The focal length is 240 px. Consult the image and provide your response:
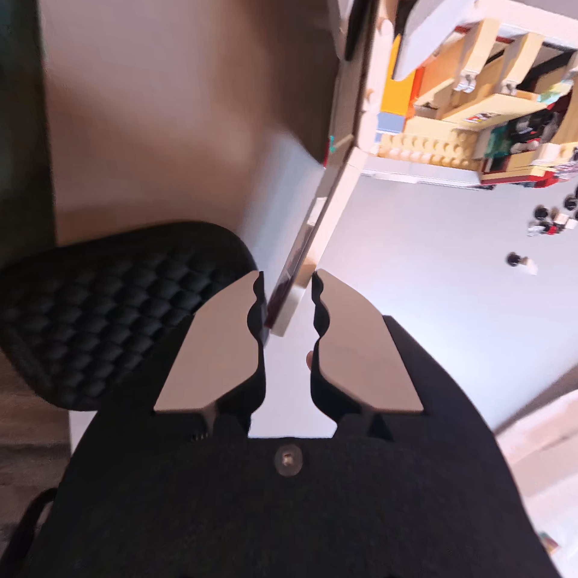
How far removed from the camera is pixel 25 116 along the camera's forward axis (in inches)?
5.49

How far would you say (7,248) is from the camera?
0.162 meters

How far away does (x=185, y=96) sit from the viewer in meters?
0.152

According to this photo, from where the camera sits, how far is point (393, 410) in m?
0.062

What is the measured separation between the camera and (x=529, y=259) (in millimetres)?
227

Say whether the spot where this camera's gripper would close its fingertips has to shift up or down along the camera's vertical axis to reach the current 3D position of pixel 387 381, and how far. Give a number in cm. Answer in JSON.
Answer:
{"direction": "down", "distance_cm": 3.5}

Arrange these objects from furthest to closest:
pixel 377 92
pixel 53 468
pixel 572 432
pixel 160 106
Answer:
pixel 53 468
pixel 572 432
pixel 160 106
pixel 377 92

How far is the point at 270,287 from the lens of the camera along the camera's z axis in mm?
199

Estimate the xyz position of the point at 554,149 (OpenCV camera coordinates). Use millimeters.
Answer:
(141, -74, 129)

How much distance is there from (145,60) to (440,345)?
1.061ft

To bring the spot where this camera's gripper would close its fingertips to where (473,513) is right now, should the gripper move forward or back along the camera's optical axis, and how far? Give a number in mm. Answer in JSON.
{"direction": "back", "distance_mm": 102}

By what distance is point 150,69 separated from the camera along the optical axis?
5.70 inches

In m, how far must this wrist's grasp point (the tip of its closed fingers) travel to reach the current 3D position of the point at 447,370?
0.226

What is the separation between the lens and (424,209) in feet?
0.652

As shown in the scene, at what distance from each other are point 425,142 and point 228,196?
0.457 feet

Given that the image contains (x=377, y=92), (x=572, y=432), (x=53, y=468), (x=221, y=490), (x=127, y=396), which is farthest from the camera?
(x=53, y=468)

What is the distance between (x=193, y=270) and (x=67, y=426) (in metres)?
1.411

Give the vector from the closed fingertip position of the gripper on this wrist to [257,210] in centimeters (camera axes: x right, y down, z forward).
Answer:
(-2.3, -5.0, 3.5)

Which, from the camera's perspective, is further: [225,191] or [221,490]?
[225,191]

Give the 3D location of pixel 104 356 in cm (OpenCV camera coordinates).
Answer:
(-13.4, 4.9, 17.6)

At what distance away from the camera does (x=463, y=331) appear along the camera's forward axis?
0.805 feet

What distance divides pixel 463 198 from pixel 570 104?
0.078 m

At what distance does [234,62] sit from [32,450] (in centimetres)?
166.7

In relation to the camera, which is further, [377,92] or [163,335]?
[163,335]

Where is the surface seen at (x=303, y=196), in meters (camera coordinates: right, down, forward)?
(0.011, -0.070, 0.182)

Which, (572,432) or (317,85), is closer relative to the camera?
(317,85)

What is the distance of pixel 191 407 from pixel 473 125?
0.221 metres
